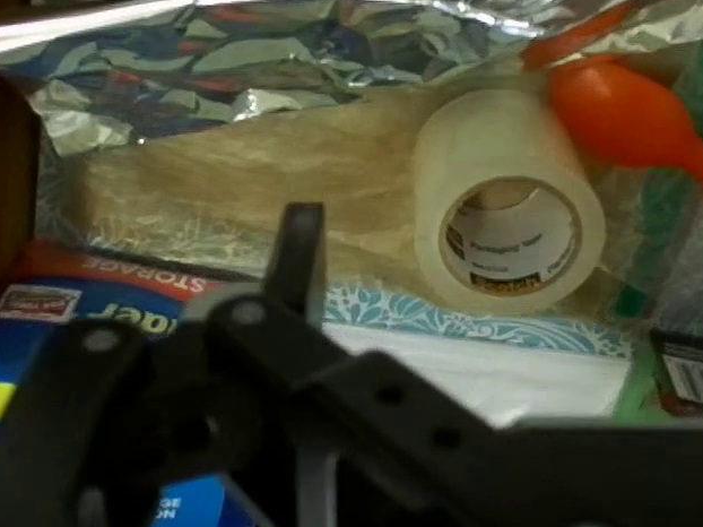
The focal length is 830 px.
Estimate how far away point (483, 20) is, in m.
0.232
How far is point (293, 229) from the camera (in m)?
0.145
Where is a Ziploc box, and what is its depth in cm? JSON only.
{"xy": [72, 284], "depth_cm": 28.9}
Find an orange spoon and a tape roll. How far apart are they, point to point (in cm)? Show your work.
Orange spoon: at (625, 120), depth ≈ 27.3 cm
Tape roll: at (509, 210), depth ≈ 27.1 cm
Offset in the image plane ≈ 4.9 cm
Depth offset = 27.3 - 27.1 = 0.2 cm
Straight-line distance = √(offset in the image plane² + depth offset²) = √(4.9² + 0.2²) = 4.9 cm
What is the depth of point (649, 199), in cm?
29.6
